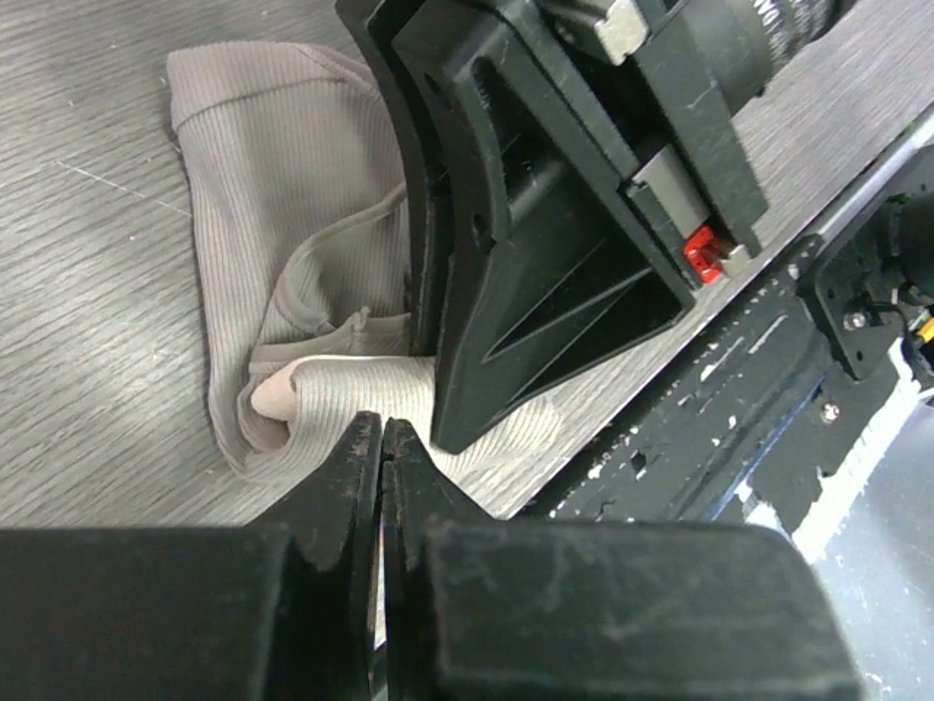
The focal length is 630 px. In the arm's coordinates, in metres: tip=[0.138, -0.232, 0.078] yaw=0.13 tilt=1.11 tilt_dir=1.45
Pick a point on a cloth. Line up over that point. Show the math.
Cloth: pixel (279, 117)
Where the gripper would land: (291, 440)
Error right in the image ≈ -0.014 m
Error up in the image ≈ 0.102 m
Image right, in the arm's axes = (cos(yaw), sin(yaw)) = (cos(0.13), sin(0.13)) = (0.992, 0.130)
Image up, in the arm's axes = (-sin(yaw), cos(yaw)) = (-0.130, 0.992)
Move = error right × image right + error up × image up = -0.014 × (0.992, 0.130) + 0.102 × (-0.130, 0.992) = (-0.027, 0.099) m
New position = tip + move = (0.138, -0.232) + (-0.027, 0.099) = (0.111, -0.133) m
Length of the move = √((-0.027)² + 0.099²) = 0.103 m
Lined up already (within 0.02 m)? 0.103 ≥ 0.02, so no
